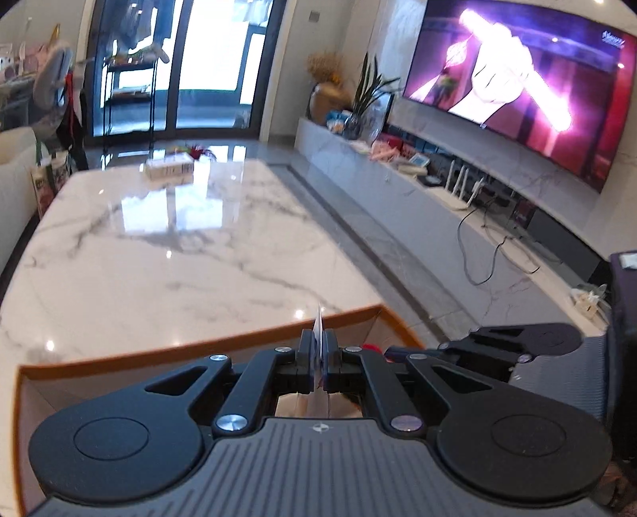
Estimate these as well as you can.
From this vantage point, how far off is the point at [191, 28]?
1.78 meters
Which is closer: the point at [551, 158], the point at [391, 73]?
The point at [551, 158]
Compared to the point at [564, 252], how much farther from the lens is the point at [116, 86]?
0.69 meters
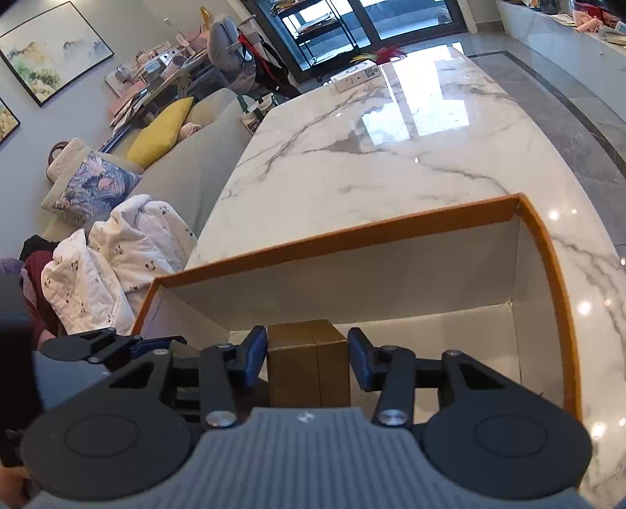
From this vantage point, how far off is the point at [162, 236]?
0.82 meters
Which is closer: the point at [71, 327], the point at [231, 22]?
The point at [71, 327]
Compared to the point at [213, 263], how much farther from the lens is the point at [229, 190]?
0.37 meters
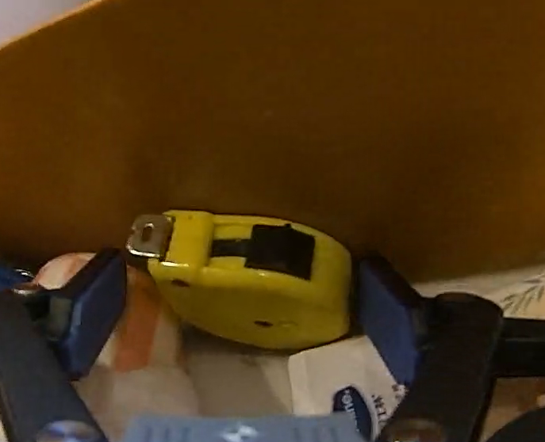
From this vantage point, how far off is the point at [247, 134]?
0.12 meters
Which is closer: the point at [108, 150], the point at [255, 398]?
The point at [108, 150]
